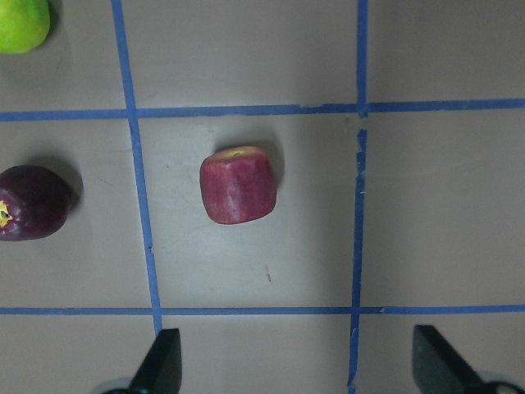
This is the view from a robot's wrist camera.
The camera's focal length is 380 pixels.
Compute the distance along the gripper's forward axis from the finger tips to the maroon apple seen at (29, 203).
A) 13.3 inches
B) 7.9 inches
B)
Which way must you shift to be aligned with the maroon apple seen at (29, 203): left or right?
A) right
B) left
B)
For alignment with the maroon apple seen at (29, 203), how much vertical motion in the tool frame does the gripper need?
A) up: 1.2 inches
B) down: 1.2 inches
A)
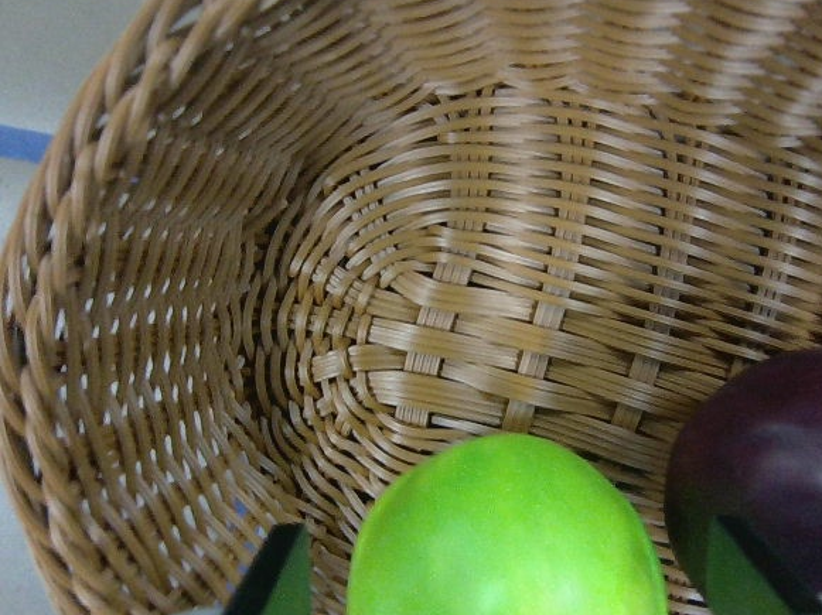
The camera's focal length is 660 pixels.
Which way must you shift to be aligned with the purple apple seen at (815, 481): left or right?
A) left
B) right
B)
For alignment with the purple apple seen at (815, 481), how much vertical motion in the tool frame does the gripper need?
up: 0.7 inches
